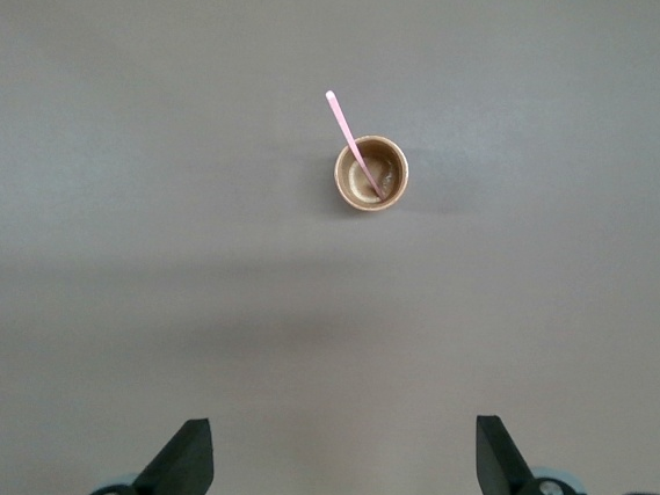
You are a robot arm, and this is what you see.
### Can you tell me how I should move the hand, sideways, vertically and forward or back, to get to the cup @ 385,158? In centimetres, please. Format: JSON Count right and down and forward as positive.
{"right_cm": 2.9, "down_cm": -14.0, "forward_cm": 40.2}

### How far ahead along the tool axis is the pale pink chopstick @ 360,158 from the TCP? In centimetres, please. Format: JSON
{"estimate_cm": 36.2}

### To center the gripper's aim on the pale pink chopstick @ 360,158, which vertical direction in the camera picture? Format: JSON
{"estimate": "up"}

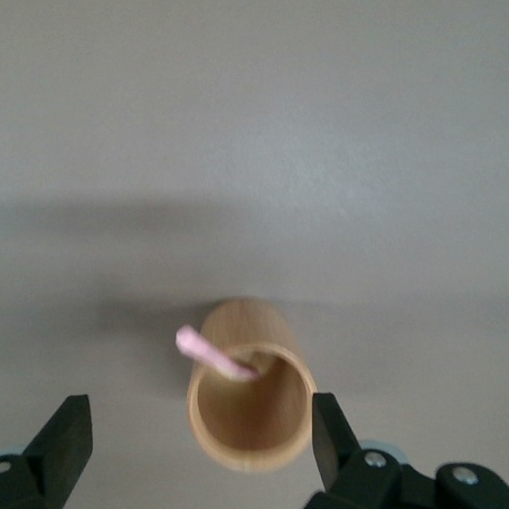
### Can you tell me how I should move the hand, sideways, vertically and forward or back, to get to the wooden cup @ 253,425? In centimetres, please. Format: JSON Use signs: + is right and down and forward.
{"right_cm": 2.9, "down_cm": 8.3, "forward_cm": 13.6}

### How far ahead along the tool axis is the pale pink chopstick @ 194,345 from the TCP? In centimetres, please. Format: JSON
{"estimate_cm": 9.9}

